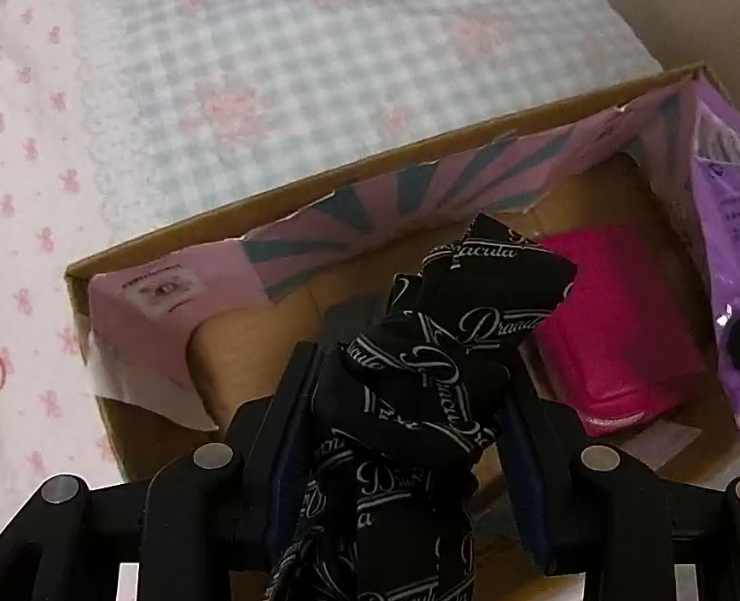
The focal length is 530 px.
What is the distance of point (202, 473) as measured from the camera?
0.079m

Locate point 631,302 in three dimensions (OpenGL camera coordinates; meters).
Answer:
(0.130, -0.003, -0.240)

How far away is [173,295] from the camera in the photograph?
21.3cm

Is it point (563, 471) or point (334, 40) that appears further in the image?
point (334, 40)

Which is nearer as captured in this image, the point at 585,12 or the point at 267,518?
the point at 267,518

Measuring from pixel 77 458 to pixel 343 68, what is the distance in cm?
28.8

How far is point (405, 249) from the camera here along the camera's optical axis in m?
0.265

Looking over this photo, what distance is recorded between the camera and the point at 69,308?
0.875ft

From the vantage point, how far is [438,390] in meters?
0.100

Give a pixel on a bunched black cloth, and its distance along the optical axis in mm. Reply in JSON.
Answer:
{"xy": [399, 472], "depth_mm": 98}

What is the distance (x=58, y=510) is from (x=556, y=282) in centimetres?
10.8

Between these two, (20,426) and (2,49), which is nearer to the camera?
(20,426)

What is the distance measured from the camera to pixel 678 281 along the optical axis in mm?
268

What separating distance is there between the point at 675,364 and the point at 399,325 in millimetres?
195

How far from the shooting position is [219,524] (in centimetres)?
7.4

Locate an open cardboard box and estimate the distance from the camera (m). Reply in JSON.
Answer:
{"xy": [136, 269], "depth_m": 0.182}

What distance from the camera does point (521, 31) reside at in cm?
34.2

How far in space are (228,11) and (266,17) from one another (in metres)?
0.029

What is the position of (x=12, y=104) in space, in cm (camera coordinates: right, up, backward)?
(-25.8, 12.9, -28.9)
